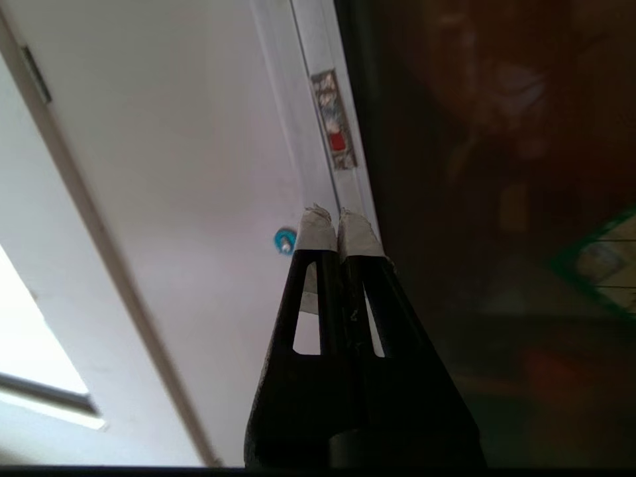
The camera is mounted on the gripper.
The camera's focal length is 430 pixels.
What's the depth to the surface at (18, 164)? Use a full sentence. The camera sees the surface at (18, 164) at a depth of 89.4 centimetres.
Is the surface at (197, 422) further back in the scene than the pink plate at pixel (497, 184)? This photo doesn't show any pink plate.
Where in the image do you see a small red-marked latch, and how far from the camera (in centimeters)? (340, 140), 37.7 centimetres
